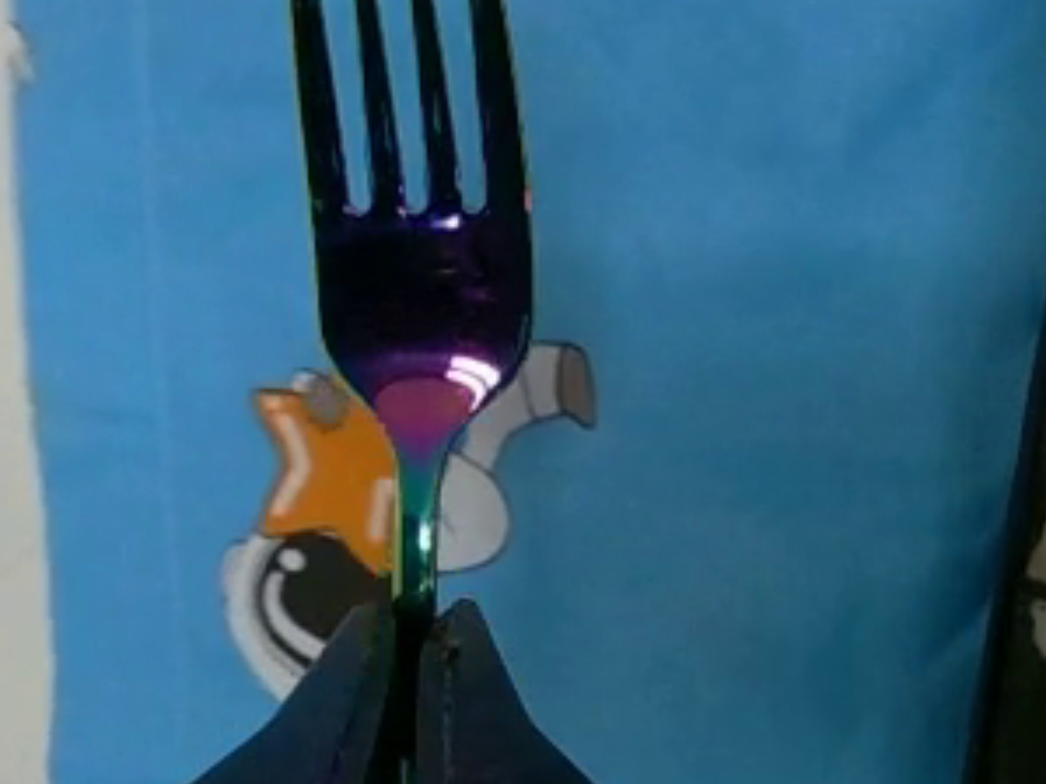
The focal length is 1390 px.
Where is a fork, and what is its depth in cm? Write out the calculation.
Pixel: (418, 285)
Opposite edges: (314, 223), (526, 203)
Size in the image = √((526 − 314)² + (223 − 203)²) = 213 px
Physical size ≈ 2.2 cm
Distance = focal length × physical size / size in the image = 1390 × 2.2 / 213 = 14.4 cm
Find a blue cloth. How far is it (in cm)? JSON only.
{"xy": [799, 127], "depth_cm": 16.3}
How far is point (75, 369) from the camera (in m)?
0.231
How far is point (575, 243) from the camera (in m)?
0.180
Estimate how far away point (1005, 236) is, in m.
0.153
